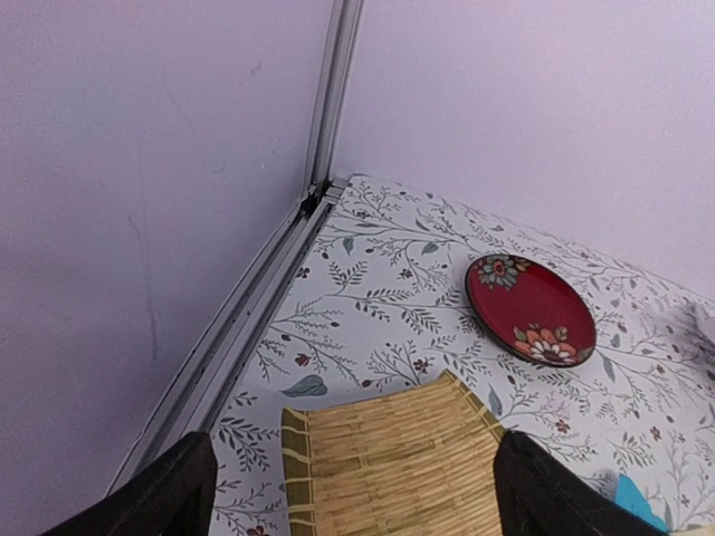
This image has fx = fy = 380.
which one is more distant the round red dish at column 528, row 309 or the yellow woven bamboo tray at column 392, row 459 the round red dish
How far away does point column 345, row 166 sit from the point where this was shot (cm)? 54.6 centimetres
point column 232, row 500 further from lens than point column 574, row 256 no
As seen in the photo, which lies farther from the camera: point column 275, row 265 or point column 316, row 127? point column 316, row 127
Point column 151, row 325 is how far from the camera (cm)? 24.0 centimetres
